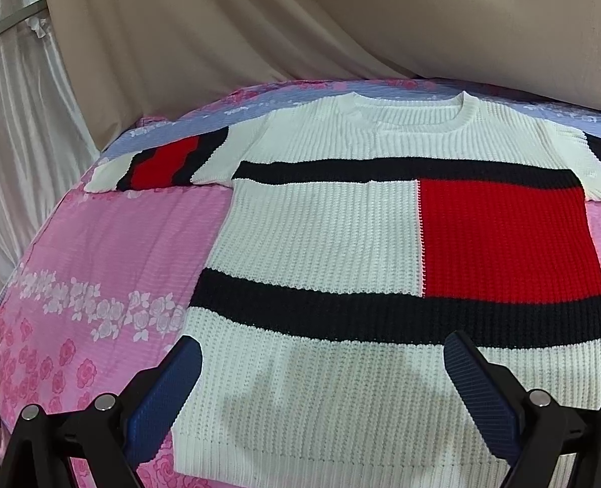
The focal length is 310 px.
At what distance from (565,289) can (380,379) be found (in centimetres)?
20.4

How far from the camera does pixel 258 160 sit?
42.4 cm

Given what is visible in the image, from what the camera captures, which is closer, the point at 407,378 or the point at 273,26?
the point at 407,378

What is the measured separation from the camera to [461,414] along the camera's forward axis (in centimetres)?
18.5

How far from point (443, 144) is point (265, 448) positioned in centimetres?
41.4

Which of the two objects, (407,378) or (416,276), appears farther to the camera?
(416,276)

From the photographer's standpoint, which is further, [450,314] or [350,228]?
[350,228]

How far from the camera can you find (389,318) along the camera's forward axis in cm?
25.2

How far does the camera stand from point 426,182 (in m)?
0.34

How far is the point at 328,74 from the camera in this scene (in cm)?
59.9

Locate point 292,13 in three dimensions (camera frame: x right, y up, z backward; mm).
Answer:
(-22, 428, -458)

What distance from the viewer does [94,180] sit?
1.800ft

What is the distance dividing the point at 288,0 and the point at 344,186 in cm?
38.9

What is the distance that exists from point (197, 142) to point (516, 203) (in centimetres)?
50.1

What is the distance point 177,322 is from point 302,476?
0.19m

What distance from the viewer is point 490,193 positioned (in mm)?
308

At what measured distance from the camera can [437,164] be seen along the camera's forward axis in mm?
355

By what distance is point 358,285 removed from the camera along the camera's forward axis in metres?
0.28

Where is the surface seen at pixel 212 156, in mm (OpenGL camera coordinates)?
(-141, 139, -465)

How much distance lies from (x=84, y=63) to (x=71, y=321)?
0.57 metres

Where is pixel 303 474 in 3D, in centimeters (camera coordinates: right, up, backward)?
(-0.1, -17.4, -18.5)

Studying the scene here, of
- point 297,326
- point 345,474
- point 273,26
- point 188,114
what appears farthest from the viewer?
point 188,114

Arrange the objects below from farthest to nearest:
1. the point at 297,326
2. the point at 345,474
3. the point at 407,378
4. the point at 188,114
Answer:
the point at 188,114, the point at 297,326, the point at 407,378, the point at 345,474
